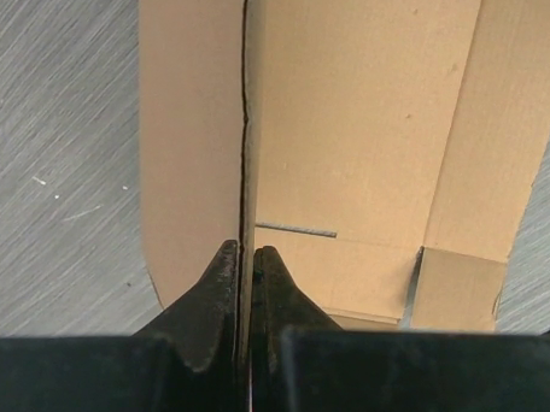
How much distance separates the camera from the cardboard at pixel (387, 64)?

roughly 32.6 centimetres

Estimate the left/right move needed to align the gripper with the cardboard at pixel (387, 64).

right: 8.6 centimetres

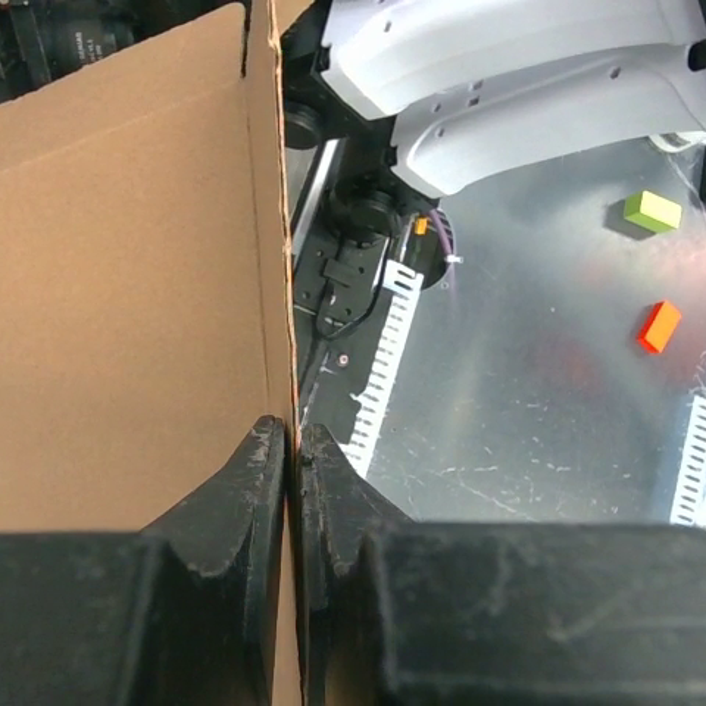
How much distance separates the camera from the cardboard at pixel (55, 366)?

roughly 20.7 centimetres

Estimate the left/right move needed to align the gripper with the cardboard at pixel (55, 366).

left: 7.7 centimetres

